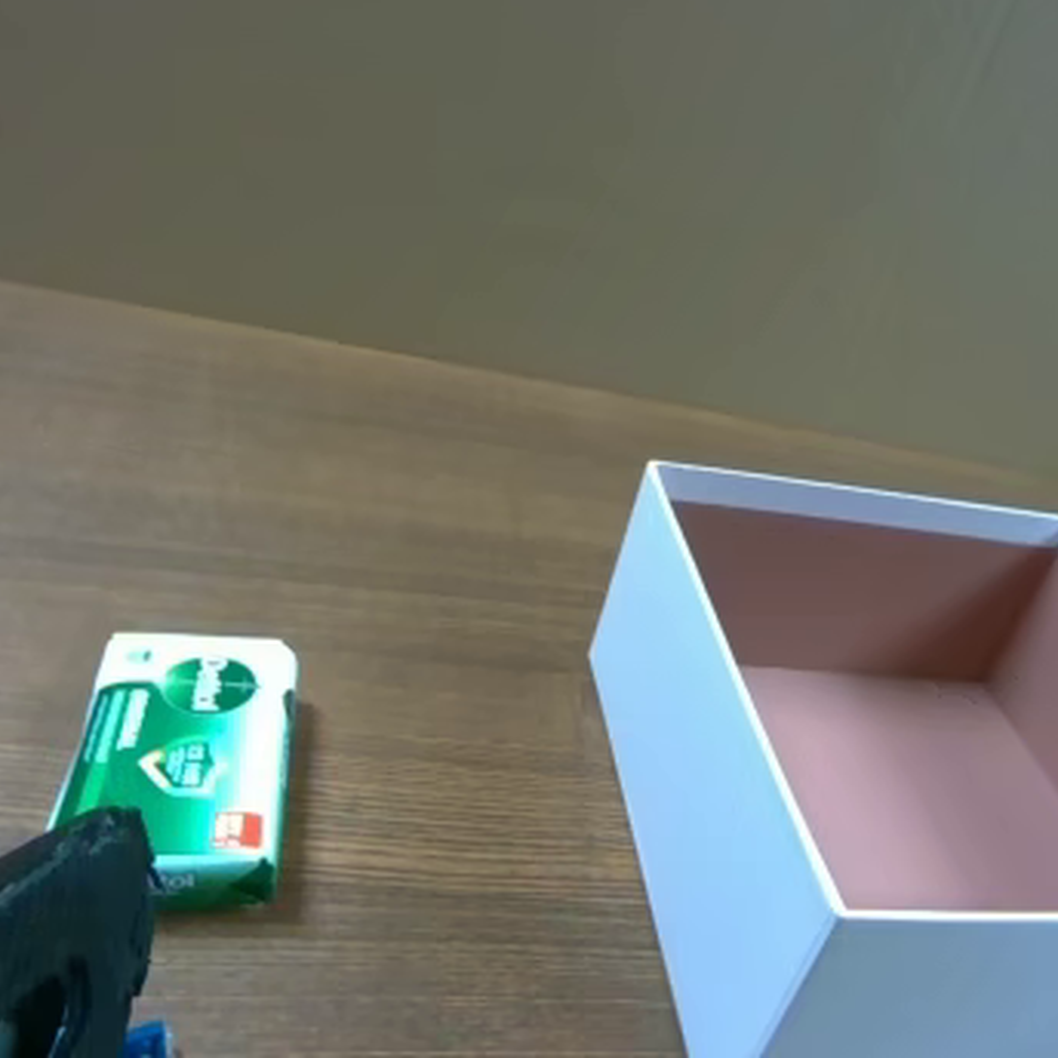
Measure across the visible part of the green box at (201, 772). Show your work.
True size ≈ 5.4 cm
Edge pixels: (78, 759), (283, 781)
Size in pixels = √((283 - 78)² + (781 - 759)²) = 206 px
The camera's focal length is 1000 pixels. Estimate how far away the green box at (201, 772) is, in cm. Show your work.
Depth = focal length × true size / size in pixels = 1000 × 5.4 / 206 = 26.2 cm
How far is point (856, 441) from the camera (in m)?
0.675
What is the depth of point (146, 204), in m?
0.546
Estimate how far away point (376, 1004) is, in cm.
25.8
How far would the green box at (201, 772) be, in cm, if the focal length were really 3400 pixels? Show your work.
Depth = focal length × true size / size in pixels = 3400 × 5.4 / 206 = 89.1 cm
